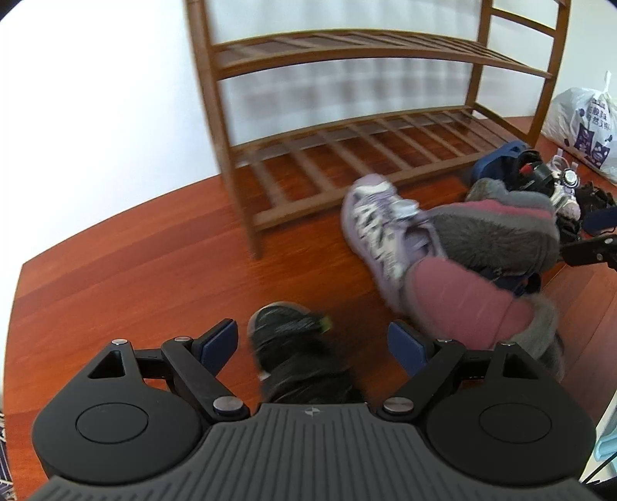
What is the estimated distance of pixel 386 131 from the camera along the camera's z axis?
0.622 metres

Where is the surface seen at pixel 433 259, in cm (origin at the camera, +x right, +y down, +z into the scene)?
(12.3, 0.7, 28.1)

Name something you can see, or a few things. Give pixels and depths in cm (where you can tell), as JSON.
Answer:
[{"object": "white plastic bag", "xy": [586, 123]}, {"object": "bare brown wooden shoe rack", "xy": [347, 153], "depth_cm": 46.1}, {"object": "black sandal", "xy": [292, 347], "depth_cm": 23.6}, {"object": "lilac sneaker", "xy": [381, 227], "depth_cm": 31.3}]

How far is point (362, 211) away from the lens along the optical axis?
1.128ft

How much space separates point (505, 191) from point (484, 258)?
9.1cm

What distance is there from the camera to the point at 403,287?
283 mm

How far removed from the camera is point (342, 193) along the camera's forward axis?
1.258 feet

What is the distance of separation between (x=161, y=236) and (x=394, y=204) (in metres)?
0.353

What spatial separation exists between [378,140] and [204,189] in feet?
1.249

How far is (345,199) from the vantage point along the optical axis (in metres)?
0.371

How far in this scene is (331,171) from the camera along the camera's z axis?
0.512 m

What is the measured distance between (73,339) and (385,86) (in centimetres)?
73.4

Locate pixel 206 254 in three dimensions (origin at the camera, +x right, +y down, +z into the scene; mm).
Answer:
(-153, 2, 391)

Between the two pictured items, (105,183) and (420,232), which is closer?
(420,232)

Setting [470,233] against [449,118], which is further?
[449,118]

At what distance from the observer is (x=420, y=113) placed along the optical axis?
0.584 meters

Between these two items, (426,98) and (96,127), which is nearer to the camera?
(96,127)

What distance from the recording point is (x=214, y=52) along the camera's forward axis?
0.184 metres
